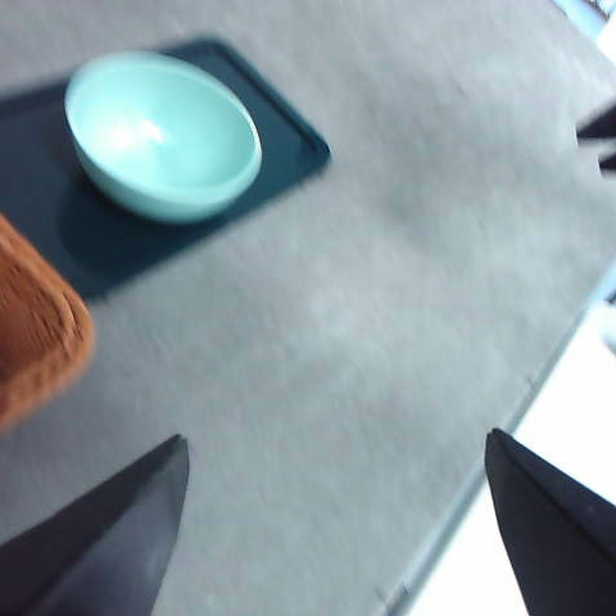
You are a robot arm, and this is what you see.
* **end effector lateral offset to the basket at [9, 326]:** 0.173m left
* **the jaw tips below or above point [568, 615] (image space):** above
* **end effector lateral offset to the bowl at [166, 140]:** 0.131m left
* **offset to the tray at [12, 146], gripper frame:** 0.218m left, 0.036m up, 0.296m forward
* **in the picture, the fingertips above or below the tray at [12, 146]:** below
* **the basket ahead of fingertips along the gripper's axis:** 0.178m
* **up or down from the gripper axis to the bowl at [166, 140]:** up
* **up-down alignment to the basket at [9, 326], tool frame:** 0.045m down
